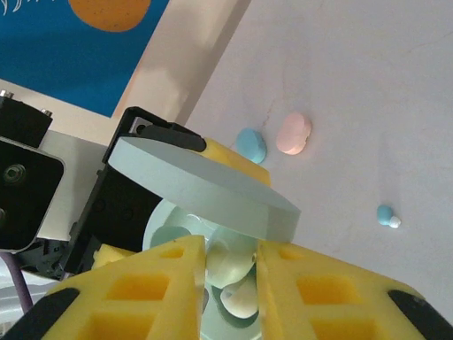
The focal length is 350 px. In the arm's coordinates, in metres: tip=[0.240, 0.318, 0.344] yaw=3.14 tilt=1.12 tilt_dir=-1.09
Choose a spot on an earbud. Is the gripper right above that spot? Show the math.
Earbud: pixel (234, 256)
Where the gripper would land: (232, 252)
Error right in the picture ~ -0.001 m
Error up in the picture ~ 0.000 m
Picture right, in the arm's axes = (cos(yaw), sin(yaw)) = (cos(3.14), sin(3.14)) = (-1.000, 0.002)
Picture up, in the arm's axes = (-sin(yaw), cos(yaw)) = (-0.002, -1.000)
Move = error right * picture right + error up * picture up = -0.001 * (-1.000, 0.002) + 0.000 * (-0.002, -1.000) = (0.001, 0.000) m
Target = tip + move = (0.240, 0.318) + (0.001, 0.000) = (0.241, 0.318) m
Distance to move = sqrt(0.001**2 + 0.000**2) = 0.001 m
Lined up (within 0.02 m)? 0.001 < 0.02, so yes
